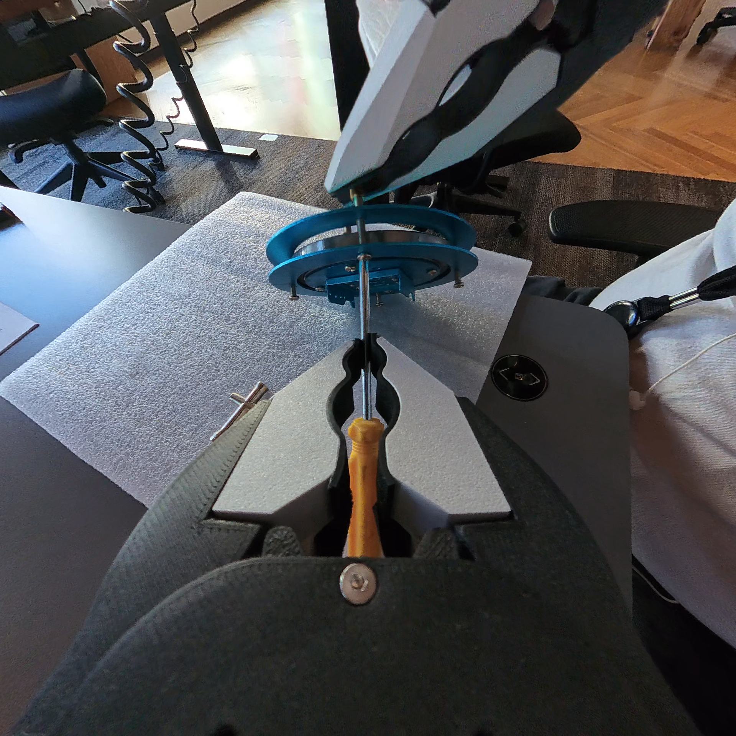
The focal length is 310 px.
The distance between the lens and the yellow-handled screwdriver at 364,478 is 5.3 inches.
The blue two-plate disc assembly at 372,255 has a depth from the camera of 5.3 inches.
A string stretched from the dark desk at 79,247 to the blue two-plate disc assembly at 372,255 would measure 13.9 inches.
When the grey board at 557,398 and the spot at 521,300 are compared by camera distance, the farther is the spot at 521,300.
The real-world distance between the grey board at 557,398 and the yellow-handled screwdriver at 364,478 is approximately 5.4 inches.
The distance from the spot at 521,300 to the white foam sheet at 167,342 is 10.8 inches.
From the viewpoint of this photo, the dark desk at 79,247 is 12.4 inches away.
